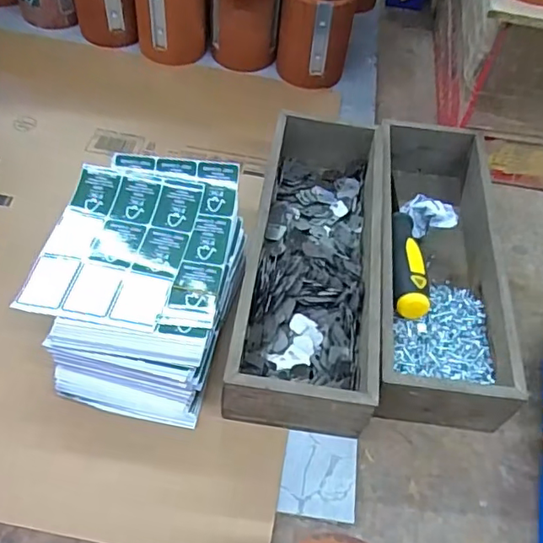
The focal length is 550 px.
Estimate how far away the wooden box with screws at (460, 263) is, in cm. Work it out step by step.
Endpoints: (458, 129), (451, 426)
Actual size ≈ 25.8 cm
Size in pixels = √((458 − 451)² + (426 − 129)²) = 297 px
Depth = focal length × actual size ÷ size in pixels = 550 × 25.8 ÷ 297 = 47.8 cm
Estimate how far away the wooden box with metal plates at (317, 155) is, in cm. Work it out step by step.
Endpoints: (340, 123), (294, 428)
Actual size ≈ 25.9 cm
Size in pixels = √((340 − 294)² + (428 − 123)²) = 308 px
Depth = focal length × actual size ÷ size in pixels = 550 × 25.9 ÷ 308 = 46.2 cm
